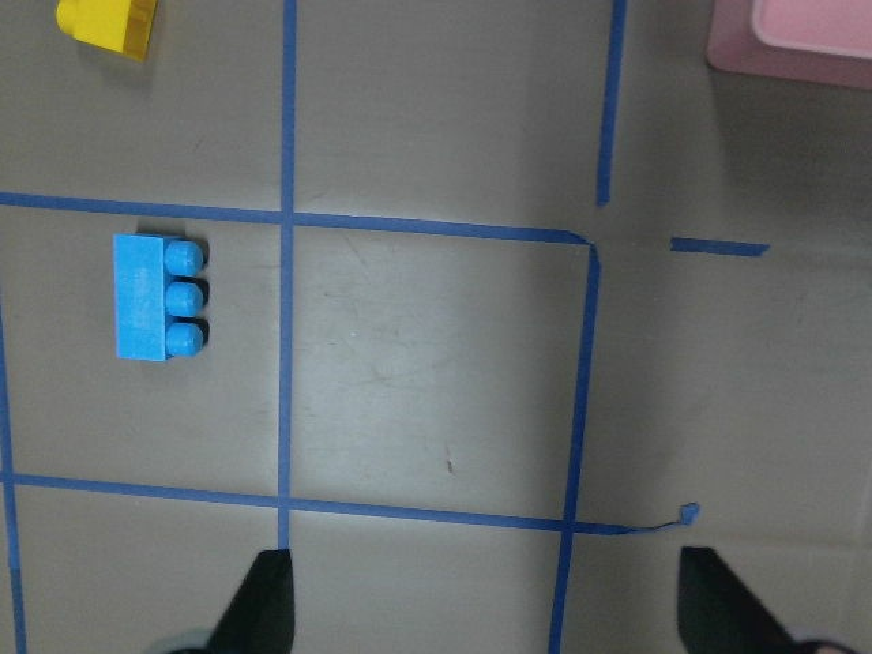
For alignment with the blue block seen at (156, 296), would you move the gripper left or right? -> left
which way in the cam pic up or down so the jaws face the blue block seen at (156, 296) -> up
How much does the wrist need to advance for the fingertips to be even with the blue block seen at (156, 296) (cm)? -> 32.1 cm
